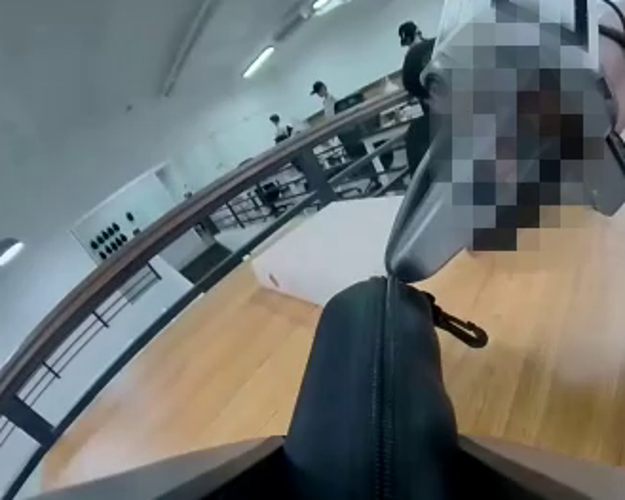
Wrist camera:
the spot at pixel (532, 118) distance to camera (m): 0.1
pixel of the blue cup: no blue cup visible
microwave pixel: microwave not visible
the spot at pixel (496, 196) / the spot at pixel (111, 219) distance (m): 6.2
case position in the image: (378, 459)
